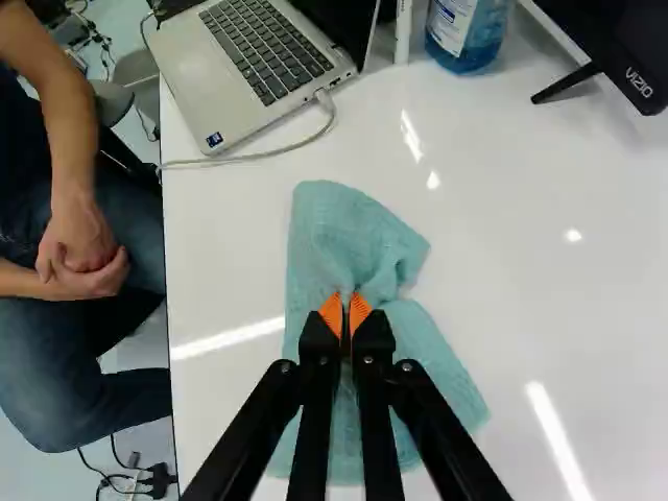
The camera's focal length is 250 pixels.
Prompt: Where in the image do you see a green towel, and how far from the camera (in millimetres)?
Response: (344,224), 194mm

Prompt: Does the open laptop at (234,78) lie farther from the camera than the spot at pixel (210,396)?
Response: yes

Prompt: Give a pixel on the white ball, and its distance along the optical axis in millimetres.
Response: The camera can't see the white ball from here.

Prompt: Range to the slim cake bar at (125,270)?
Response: This photo doesn't show any slim cake bar.

Prompt: Where in the image do you see the glossy white table, and how far from the camera (in millimetres)?
Response: (511,302), 212mm

